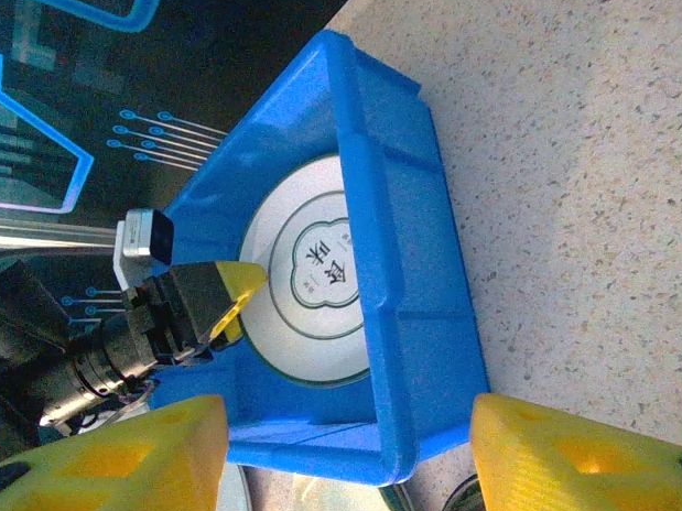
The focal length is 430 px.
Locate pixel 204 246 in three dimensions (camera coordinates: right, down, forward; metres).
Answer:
(-0.164, -0.011, 0.518)

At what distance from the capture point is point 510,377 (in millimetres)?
247

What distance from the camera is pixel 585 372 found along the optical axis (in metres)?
0.216

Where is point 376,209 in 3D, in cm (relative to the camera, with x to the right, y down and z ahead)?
(1.7, -2.2, 20.4)

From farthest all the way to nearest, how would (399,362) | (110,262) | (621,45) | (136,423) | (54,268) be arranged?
(110,262) → (54,268) → (621,45) → (399,362) → (136,423)

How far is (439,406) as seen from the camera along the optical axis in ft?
0.692

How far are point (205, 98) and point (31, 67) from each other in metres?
0.170

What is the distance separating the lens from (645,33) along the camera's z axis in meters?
0.206

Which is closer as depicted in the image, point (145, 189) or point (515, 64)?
point (515, 64)

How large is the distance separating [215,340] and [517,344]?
239mm

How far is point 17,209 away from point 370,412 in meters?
0.719

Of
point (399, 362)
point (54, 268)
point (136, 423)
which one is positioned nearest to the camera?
point (136, 423)

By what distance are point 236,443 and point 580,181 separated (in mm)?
274

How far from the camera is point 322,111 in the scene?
0.303m

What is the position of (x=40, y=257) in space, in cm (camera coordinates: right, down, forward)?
(-55.7, 0.3, 79.2)

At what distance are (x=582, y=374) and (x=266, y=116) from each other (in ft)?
0.827

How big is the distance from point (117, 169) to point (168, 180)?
74 mm

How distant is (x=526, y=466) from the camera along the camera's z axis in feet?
0.218

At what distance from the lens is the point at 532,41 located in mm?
251

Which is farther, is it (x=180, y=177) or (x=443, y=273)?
(x=180, y=177)

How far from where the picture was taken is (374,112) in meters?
0.243

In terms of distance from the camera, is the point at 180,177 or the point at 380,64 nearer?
the point at 380,64

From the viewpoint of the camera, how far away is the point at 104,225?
0.825 meters
